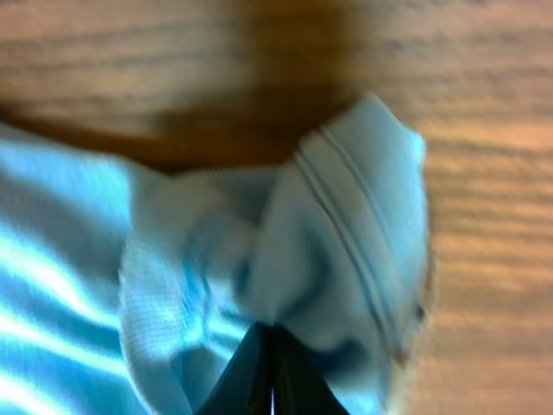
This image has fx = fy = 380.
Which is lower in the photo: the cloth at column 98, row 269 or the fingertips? the fingertips
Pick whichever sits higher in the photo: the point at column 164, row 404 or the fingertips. the fingertips
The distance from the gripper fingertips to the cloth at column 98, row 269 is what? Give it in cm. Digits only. 4.9
